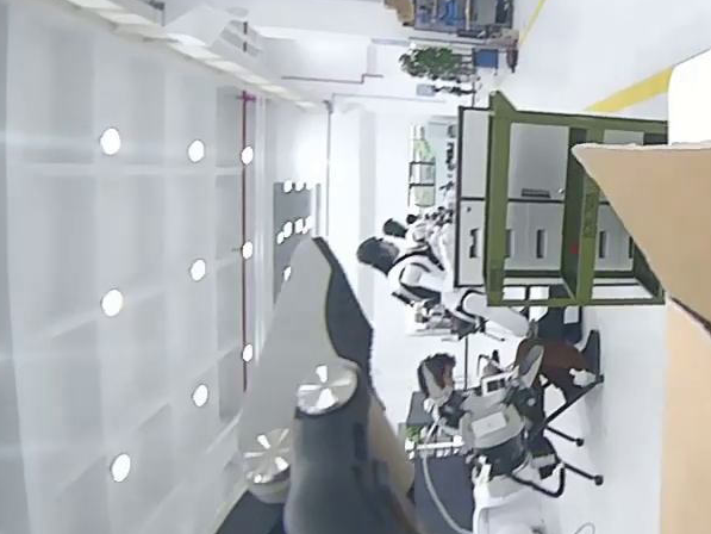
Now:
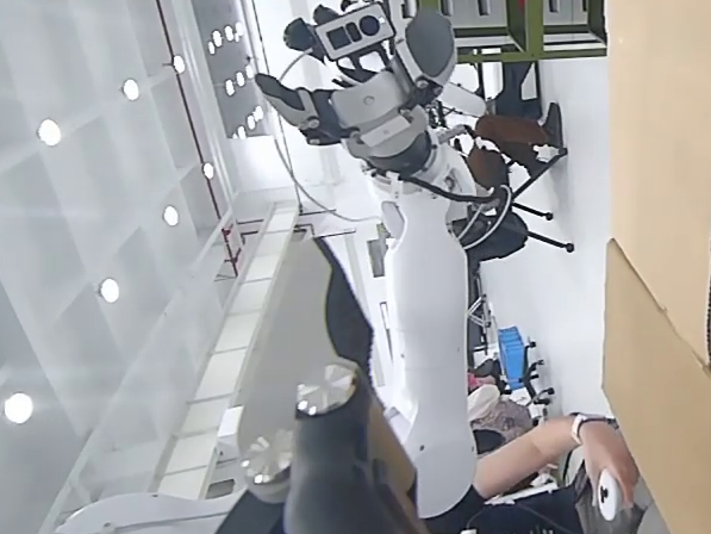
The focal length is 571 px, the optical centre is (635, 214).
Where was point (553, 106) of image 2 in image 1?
[593, 333]
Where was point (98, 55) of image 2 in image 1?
[177, 238]
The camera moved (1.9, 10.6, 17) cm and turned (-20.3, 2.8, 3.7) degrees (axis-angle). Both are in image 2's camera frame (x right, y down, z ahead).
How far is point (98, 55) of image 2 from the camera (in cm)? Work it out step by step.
In image 1: (177, 238)
Lens distortion: too large to triangulate
Depth ~ 483.5 cm
